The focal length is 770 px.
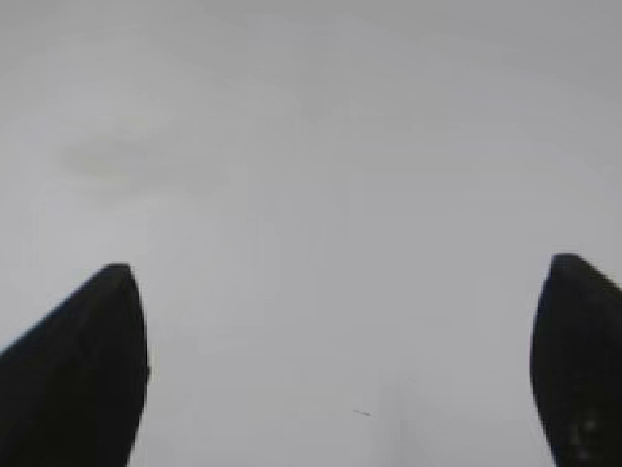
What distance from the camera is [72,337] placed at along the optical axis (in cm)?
9.7

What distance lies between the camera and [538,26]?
1.277ft

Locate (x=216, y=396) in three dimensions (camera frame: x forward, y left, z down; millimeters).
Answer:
(346, 41, 70)

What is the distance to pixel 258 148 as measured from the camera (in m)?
0.37

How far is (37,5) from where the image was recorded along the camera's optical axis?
1.259 feet

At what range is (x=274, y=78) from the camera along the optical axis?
0.38 m

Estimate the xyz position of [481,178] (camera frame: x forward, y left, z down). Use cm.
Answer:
(37.1, -8.3, -2.7)

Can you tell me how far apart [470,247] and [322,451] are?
0.11 metres

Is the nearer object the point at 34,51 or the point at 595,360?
the point at 595,360

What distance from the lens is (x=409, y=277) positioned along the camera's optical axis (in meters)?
0.36

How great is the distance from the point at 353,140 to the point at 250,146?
5.0cm

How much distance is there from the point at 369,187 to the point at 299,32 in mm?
88

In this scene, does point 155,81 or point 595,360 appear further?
point 155,81

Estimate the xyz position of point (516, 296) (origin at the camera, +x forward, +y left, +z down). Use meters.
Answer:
(0.359, -0.095, 0.029)

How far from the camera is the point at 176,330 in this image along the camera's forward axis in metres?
0.35

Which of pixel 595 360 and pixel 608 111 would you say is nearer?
pixel 595 360

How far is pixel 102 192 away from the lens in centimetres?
36.5

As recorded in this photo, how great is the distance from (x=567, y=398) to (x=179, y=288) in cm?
26.5

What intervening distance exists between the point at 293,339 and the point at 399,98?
0.13 metres

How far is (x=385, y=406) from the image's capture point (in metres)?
0.35

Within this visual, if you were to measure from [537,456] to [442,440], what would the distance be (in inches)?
1.65
